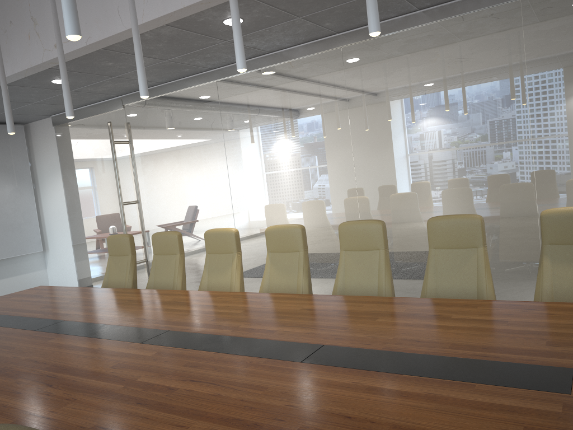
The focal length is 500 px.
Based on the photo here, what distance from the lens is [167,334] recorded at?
3352mm

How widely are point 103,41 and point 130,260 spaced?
2473 millimetres

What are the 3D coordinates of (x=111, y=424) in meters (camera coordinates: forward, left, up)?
(2.12, 0.75, -0.89)

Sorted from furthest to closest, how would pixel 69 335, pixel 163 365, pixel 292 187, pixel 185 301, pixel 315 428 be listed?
pixel 292 187
pixel 185 301
pixel 69 335
pixel 163 365
pixel 315 428

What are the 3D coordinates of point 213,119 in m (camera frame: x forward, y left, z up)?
(7.26, 1.07, 1.40)

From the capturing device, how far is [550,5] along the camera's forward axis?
485 cm

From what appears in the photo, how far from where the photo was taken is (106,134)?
8.55 meters

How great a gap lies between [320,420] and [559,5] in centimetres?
475

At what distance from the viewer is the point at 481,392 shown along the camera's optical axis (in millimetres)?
2009

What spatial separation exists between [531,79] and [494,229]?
5.21ft

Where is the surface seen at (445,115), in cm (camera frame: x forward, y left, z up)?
(551, -177, 111)

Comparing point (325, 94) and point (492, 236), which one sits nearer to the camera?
point (492, 236)

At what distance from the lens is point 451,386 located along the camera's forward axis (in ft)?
6.89

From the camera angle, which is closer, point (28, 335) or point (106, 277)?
point (28, 335)

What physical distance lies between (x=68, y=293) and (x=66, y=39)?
109 inches

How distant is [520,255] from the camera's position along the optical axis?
5283 mm

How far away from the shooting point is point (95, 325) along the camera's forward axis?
3.82m

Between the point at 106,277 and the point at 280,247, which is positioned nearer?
the point at 280,247

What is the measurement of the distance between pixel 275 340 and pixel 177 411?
2.97ft

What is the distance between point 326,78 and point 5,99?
3596 millimetres

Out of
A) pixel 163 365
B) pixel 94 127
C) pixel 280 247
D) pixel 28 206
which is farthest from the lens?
pixel 28 206

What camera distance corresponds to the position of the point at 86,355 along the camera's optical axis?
10.2 feet

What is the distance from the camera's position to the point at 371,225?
4230mm
